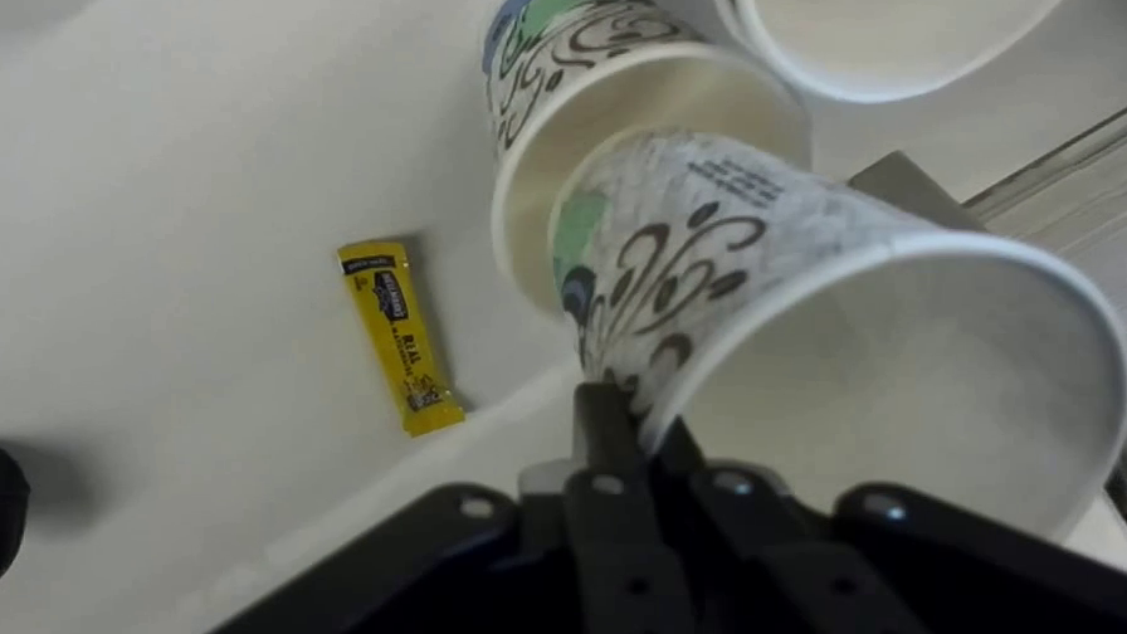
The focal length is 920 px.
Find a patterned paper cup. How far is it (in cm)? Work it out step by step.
Position in the image: (869, 346)
Endpoints: (551, 244), (1119, 448)
Size in the image = √((1119 - 551)² + (448 - 244)²) = 604 px
True size ≈ 11.8 cm
Depth = focal length · true size / size in the image = 920 · 11.8 / 604 = 18.0 cm
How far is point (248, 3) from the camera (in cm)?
30.7
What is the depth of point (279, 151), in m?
0.342
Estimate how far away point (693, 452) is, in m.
0.140
